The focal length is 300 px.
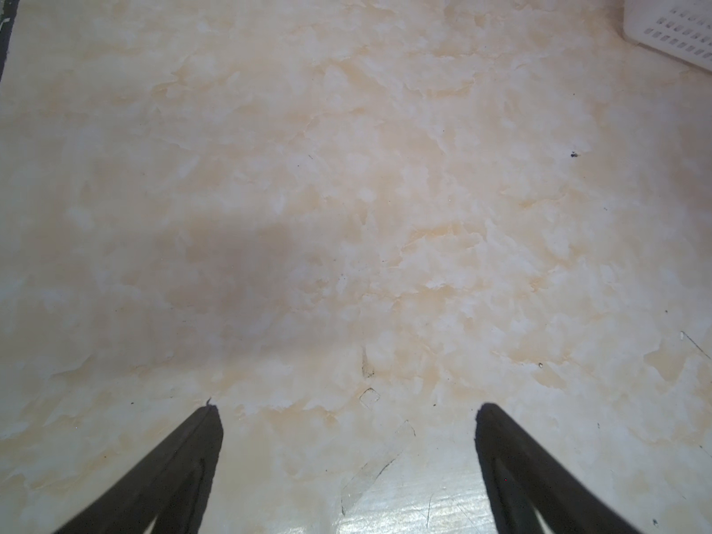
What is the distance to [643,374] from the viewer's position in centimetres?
26.1

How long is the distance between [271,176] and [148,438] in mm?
202

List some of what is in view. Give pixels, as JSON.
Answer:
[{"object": "white perforated basket", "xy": [699, 32]}]

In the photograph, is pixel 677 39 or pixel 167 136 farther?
pixel 677 39

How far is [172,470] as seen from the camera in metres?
0.072

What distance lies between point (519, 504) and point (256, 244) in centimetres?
21.5

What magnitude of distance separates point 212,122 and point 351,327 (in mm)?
212

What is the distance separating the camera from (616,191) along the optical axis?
1.013 feet

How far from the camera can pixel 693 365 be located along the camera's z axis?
0.884 ft

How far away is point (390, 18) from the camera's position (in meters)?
0.328

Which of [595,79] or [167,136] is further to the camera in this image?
[595,79]

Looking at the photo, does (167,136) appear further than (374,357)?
Yes

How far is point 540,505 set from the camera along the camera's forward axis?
70 millimetres

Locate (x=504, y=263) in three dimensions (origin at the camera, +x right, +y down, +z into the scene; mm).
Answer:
(130, -3, 268)

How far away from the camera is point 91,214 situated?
227 millimetres

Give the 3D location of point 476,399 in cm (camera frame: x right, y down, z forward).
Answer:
(9.1, 9.4, 23.5)

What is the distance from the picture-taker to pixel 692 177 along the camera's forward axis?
0.328m

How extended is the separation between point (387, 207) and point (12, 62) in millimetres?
359
